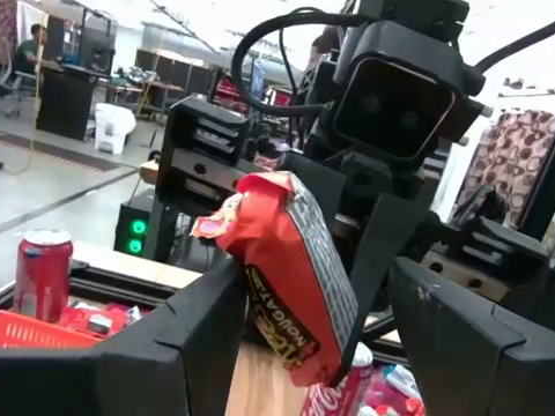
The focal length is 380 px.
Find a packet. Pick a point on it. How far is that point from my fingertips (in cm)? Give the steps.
Where the fingertips would meet: pixel (322, 276), depth: about 11.0 cm
Packet: pixel (266, 225), depth: about 9.2 cm
Ahead = object depth - fingertip depth = 9.2 - 11.0 = -1.8 cm
Right of the fingertips: about -1.5 cm
Down from the fingertips: about -1.5 cm
Straight-line distance = sqrt(ahead^2 + right^2 + down^2) = sqrt((-1.8)^2 + (-1.5)^2 + (-1.5)^2) = 2.8 cm
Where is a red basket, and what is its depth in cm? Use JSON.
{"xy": [6, 329], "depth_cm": 44.4}
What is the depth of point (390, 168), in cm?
18.3
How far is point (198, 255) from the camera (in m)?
2.687
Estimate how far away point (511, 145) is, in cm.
327.1
